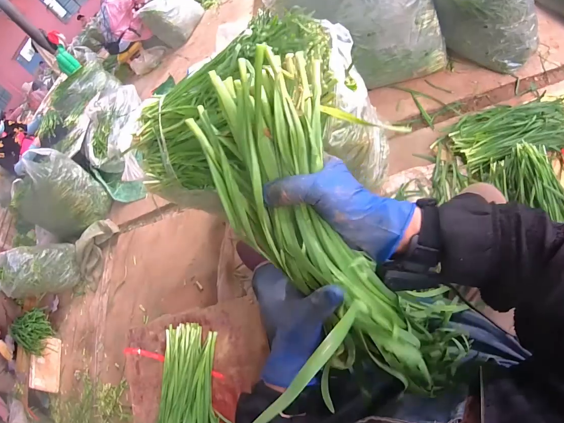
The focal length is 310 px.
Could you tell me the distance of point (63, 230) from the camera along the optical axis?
1.397 meters

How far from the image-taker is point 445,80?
1.011 meters

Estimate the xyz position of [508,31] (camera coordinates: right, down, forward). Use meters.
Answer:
(0.819, -0.617, 0.750)

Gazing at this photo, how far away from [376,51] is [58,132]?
2.406 metres

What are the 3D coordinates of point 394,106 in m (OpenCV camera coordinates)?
(0.426, -0.389, 1.069)

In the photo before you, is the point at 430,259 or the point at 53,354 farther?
the point at 53,354

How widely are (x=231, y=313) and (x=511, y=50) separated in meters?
1.265

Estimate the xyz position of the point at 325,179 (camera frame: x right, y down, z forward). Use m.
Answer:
(0.039, -0.029, 0.280)

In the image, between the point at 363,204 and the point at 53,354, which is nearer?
the point at 363,204

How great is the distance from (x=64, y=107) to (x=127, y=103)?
0.877 metres

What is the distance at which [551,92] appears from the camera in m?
0.760

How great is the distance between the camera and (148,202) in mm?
1504

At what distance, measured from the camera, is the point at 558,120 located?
68.3 cm

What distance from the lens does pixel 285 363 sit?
29.2cm

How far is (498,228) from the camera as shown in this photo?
9.06 inches

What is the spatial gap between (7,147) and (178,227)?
69.85 inches

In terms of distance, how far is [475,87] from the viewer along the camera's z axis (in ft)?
3.133

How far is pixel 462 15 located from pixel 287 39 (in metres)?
0.776

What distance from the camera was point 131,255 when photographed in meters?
1.418

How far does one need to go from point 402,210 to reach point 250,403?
24.9cm
